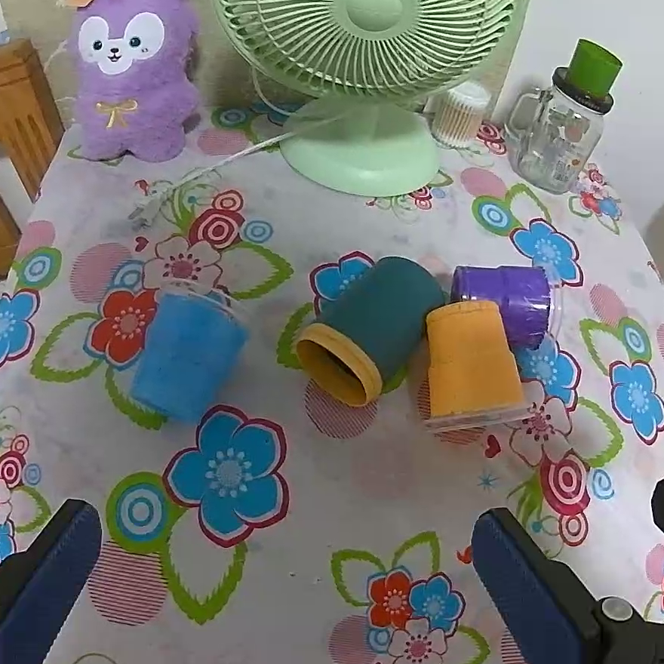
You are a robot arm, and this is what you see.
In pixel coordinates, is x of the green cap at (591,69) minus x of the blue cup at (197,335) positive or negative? positive
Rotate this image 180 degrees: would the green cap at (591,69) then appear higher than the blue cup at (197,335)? no
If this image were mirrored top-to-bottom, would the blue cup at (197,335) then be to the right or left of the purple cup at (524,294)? left
